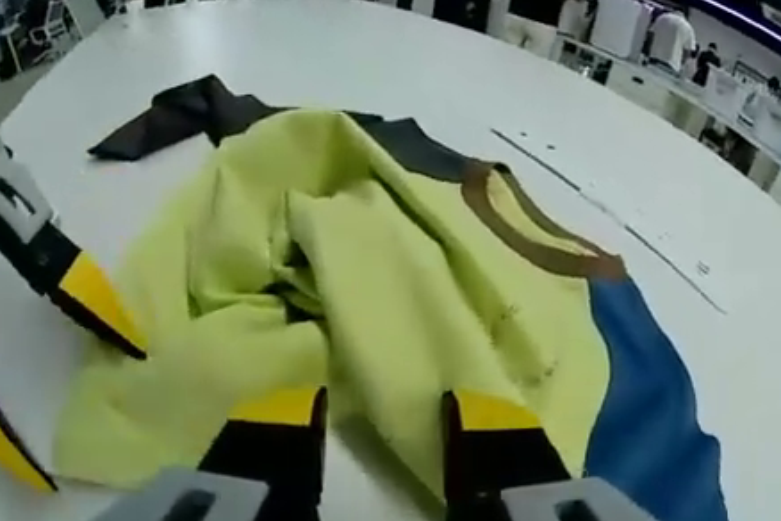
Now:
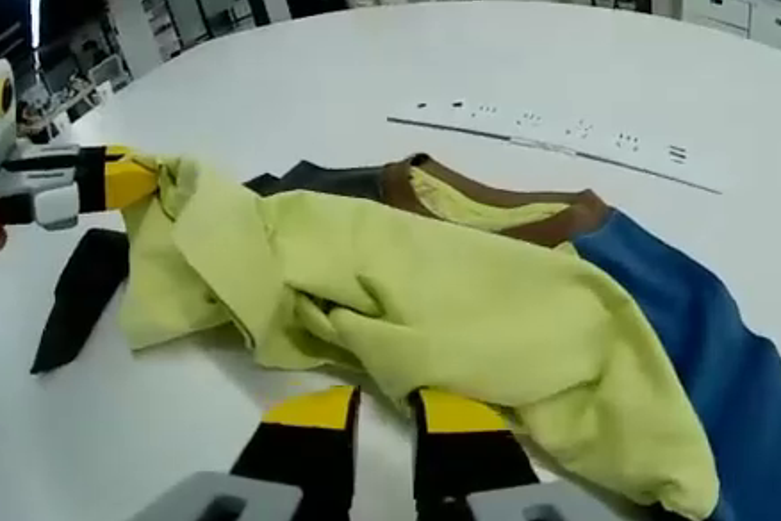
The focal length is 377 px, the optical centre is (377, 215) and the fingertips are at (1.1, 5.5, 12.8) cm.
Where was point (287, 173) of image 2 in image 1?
[394, 122]
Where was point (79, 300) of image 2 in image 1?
[170, 117]
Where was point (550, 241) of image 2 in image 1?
[570, 271]
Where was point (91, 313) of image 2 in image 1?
[175, 134]
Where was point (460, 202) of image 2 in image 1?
[516, 210]
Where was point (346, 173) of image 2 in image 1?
[439, 147]
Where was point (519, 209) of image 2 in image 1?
[557, 238]
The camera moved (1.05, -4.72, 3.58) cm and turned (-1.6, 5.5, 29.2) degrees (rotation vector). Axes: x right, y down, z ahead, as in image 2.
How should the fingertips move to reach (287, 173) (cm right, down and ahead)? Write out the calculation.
In image 1: (394, 122)
Lens distortion: small
Without the rotation = (394, 122) rotated by (1.6, -5.5, -29.2) degrees = (308, 123)
Shift in y = 123 − 173 = -50 px
Pixels from centre = 123 − 215 = -92 px
Depth = (focal length × move down − pixels from centre × move ahead) ÷ shift = (377 × (-4.72) − (-92) × 3.58) ÷ (-50) = (-1779.44 − (-329.36)) ÷ (-50) = -1450.08 ÷ (-50) = 29.0 cm
Right of the camera ≈ -7.1 cm
Down from the camera ≈ -3.3 cm
From the fingertips = (right, down, depth) − fingertips = (-7.1, -3.3, 29.0) − (1.1, 5.5, 12.8) = (-8.2, -8.8, 16.2) cm
Between the fingers? no
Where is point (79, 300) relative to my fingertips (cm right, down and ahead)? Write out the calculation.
In image 1: (170, 117)
Lens distortion: too large to triangulate
Estimated depth ≈ 22.2 cm
Right of the camera ≈ -23.5 cm
Down from the camera ≈ 6.7 cm
From the fingertips = (right, down, depth) − fingertips = (-23.5, 6.7, 22.2) − (1.1, 5.5, 12.8) = (-24.6, 1.2, 9.4) cm
Between the fingers? no
